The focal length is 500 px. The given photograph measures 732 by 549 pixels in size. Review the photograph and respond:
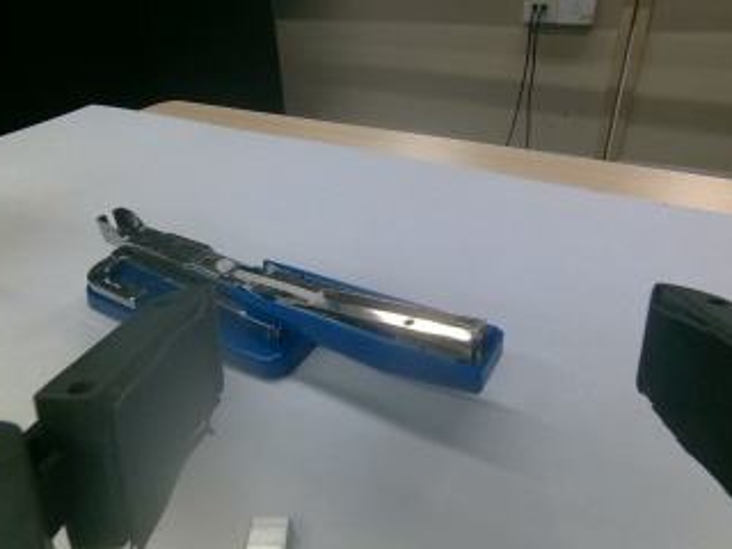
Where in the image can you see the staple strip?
[271, 534]

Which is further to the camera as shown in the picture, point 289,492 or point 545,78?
point 545,78

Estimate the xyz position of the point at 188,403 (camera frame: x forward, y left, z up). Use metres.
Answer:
(0.082, 0.029, -0.021)

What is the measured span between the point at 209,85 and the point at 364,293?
1.092 metres

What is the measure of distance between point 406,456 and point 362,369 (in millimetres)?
46

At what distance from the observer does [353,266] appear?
0.275 meters

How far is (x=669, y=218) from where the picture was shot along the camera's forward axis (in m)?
0.286

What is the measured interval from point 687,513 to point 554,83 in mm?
1354

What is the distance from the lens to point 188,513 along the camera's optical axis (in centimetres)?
16.6

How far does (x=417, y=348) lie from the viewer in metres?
0.171

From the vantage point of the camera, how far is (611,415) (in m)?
0.181

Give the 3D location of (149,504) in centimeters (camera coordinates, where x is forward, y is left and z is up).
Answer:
(7.0, 3.0, -3.2)

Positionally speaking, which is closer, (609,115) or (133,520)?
(133,520)

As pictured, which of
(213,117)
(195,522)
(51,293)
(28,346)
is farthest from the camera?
(213,117)

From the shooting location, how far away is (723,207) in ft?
1.086

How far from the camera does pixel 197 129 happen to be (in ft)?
1.572

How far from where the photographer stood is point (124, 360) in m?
0.070

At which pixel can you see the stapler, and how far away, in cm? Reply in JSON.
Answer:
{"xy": [360, 314], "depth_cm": 18.8}

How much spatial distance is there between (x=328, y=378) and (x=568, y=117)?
53.06 inches
